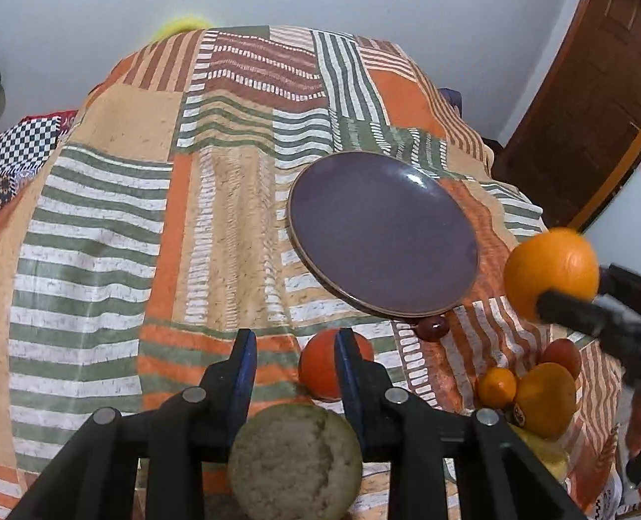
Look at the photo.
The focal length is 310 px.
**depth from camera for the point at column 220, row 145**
28.5 centimeters

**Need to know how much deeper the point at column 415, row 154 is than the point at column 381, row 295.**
18.3 centimeters

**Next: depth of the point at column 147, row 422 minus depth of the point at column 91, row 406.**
-7.8 centimeters

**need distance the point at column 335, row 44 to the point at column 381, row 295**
52.0 centimeters

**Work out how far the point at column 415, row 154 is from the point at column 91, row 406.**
47.5 centimeters

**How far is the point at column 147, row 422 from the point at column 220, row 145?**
28.0 centimeters

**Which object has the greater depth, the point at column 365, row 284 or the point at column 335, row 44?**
The point at column 335, row 44

